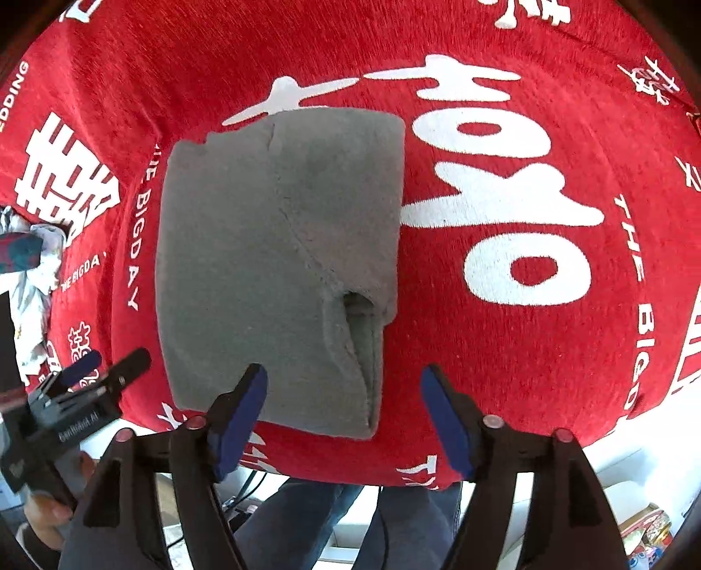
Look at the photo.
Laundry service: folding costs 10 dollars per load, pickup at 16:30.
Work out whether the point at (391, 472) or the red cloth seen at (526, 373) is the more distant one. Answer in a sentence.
The point at (391, 472) is more distant.
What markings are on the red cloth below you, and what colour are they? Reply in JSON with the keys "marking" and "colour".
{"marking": "printed characters and lettering", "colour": "white"}
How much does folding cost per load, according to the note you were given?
Folding costs 10 dollars per load.
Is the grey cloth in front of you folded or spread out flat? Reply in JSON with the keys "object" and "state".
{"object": "grey cloth", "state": "folded"}
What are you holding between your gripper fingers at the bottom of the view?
Nothing
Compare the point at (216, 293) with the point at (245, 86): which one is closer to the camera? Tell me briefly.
The point at (216, 293), by the look of it.
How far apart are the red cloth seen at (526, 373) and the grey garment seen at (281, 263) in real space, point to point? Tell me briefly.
About 212 millimeters.
